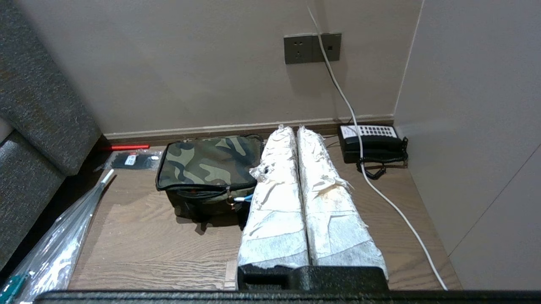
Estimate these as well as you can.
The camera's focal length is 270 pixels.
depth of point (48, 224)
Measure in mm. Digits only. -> 880
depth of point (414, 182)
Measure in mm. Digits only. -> 884
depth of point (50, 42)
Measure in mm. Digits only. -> 829
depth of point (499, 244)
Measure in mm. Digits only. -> 539
